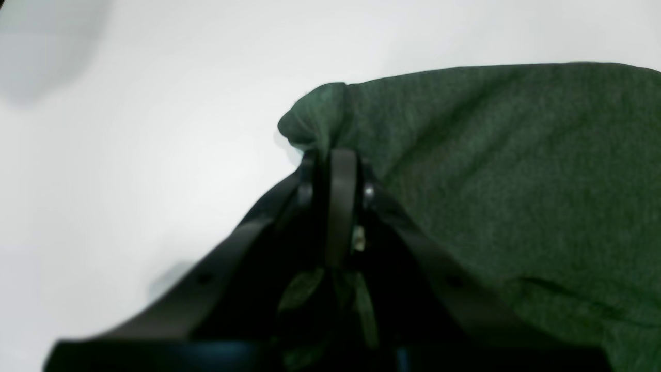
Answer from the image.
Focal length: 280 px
distance camera to the spot at (x=179, y=119): 5.0 inches
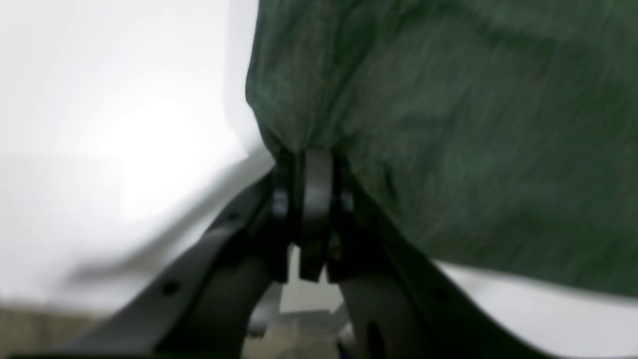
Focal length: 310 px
distance camera to the spot at (x=12, y=141): 4.2 inches
